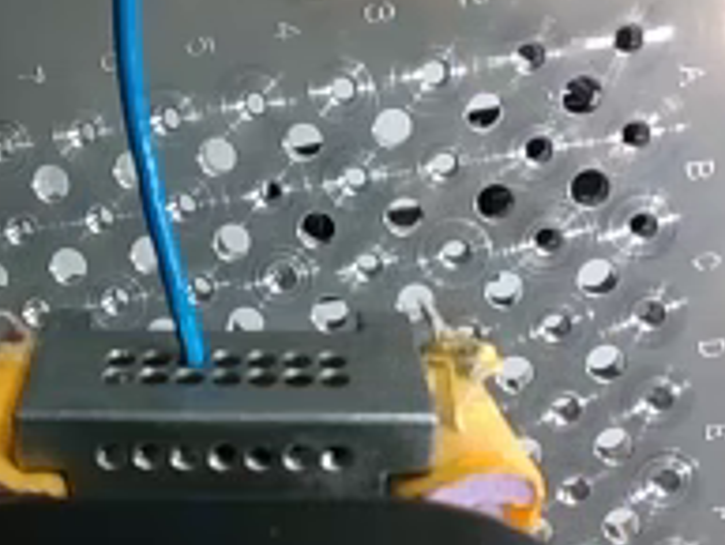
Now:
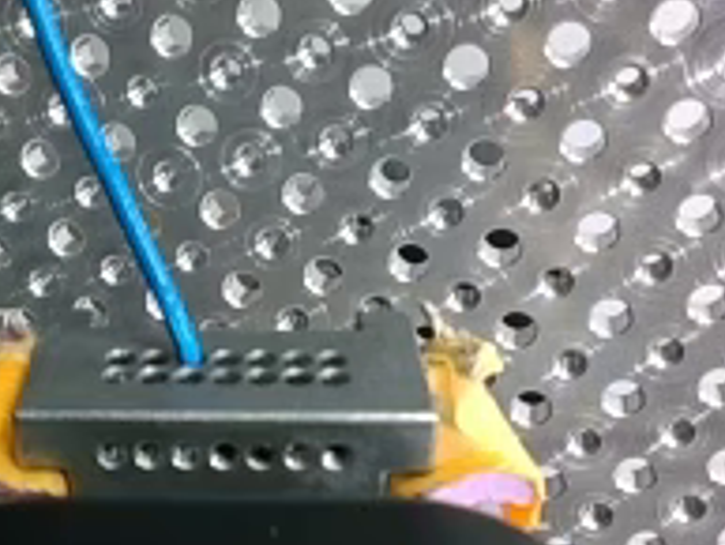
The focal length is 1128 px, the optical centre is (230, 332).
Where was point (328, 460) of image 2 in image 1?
moved
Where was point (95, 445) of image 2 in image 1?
moved
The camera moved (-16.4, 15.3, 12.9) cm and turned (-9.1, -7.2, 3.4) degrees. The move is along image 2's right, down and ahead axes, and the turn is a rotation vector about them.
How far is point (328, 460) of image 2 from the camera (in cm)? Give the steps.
Match in image 1: it moved, so can't triangulate
Estimated depth: about 11.3 cm
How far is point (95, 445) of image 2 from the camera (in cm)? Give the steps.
Match in image 1: it moved, so can't triangulate
Estimated depth: about 11.4 cm
